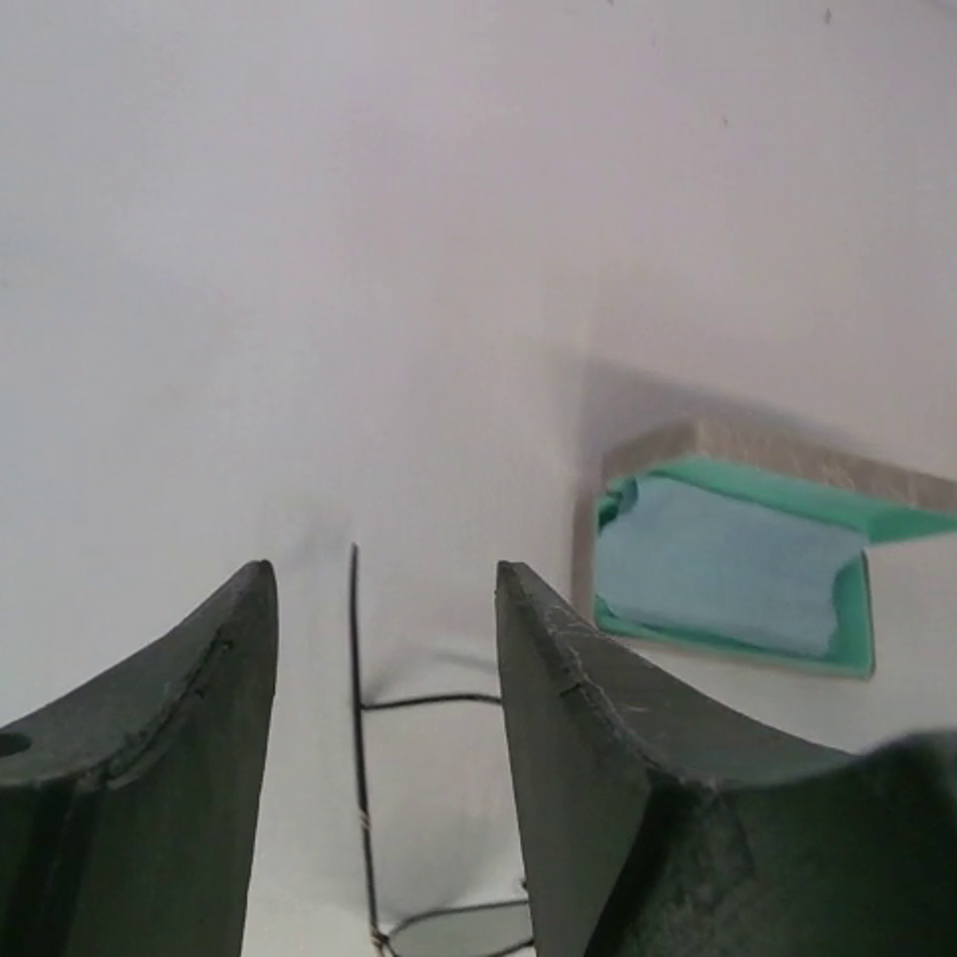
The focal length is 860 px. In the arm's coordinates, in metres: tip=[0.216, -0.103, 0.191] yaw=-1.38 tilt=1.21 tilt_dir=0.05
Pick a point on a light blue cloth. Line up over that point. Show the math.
Light blue cloth: at (716, 567)
Where the gripper would land: (215, 672)
Offset right in the image ≈ 0.228 m
Offset up in the image ≈ 0.055 m
Image right, in the arm's axes = (cos(yaw), sin(yaw)) = (cos(-1.38), sin(-1.38)) = (0.190, -0.982)
Image up, in the arm's axes = (-sin(yaw), cos(yaw)) = (0.982, 0.190)
Move = offset right * image right + offset up * image up = 0.228 * (0.190, -0.982) + 0.055 * (0.982, 0.190) = (0.097, -0.213) m
New position = tip + move = (0.216, -0.103) + (0.097, -0.213) = (0.313, -0.316) m
Distance to move = sqrt(0.097^2 + (-0.213)^2) = 0.234 m
Lined up before the move (within 0.02 m)? 0.234 >= 0.02, so no
